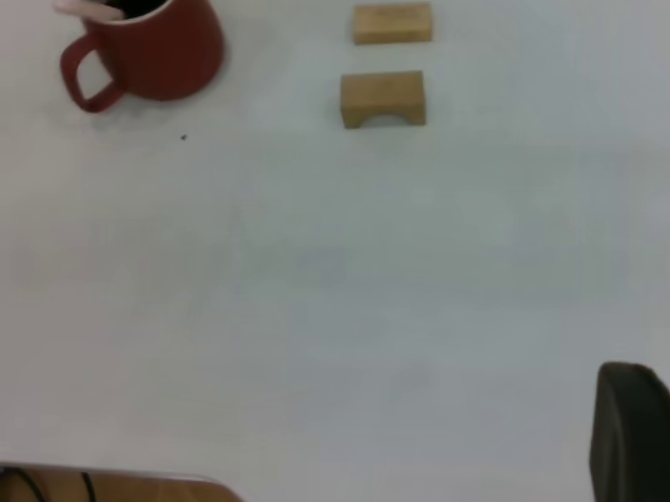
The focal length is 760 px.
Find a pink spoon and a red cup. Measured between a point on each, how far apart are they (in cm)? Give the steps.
Pink spoon: at (89, 11), depth ≈ 52.9 cm
Red cup: at (163, 40), depth ≈ 55.3 cm
Gap across the image ≈ 4.6 cm
Depth gap = 55.3 - 52.9 = 2.4 cm
Straight-line distance = √(gap across the image² + depth gap²) = √(4.6² + 2.4²) = 5.2 cm
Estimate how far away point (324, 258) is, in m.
0.53
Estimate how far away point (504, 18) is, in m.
0.62
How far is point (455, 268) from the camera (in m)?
0.52
